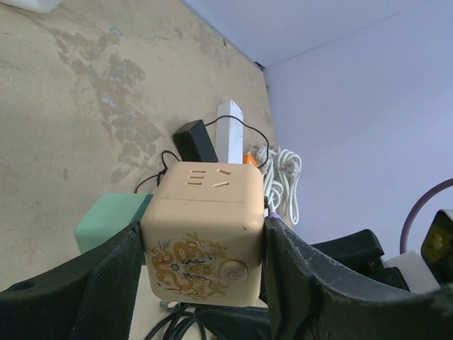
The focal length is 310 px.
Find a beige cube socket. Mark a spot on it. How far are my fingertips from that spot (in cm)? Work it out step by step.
Where the fingertips would meet: pixel (207, 222), depth ~ 14.8 cm
Beige cube socket: pixel (201, 223), depth ~ 12.9 cm
Ahead = object depth - fingertip depth = 12.9 - 14.8 = -1.9 cm
Right of the fingertips ~ -0.2 cm
Down from the fingertips ~ -0.3 cm
Straight-line distance = sqrt(ahead**2 + right**2 + down**2) = sqrt((-1.9)**2 + (-0.2)**2 + (-0.3)**2) = 1.9 cm
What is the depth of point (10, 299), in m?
0.06
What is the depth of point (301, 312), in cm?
9.2
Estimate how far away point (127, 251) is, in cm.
11.6
